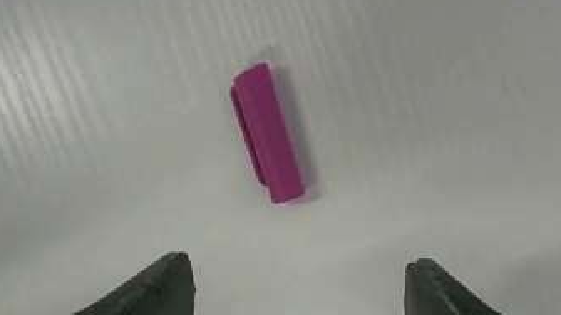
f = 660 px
The distance from the fingertips to the loose magenta cap is 6 centimetres.
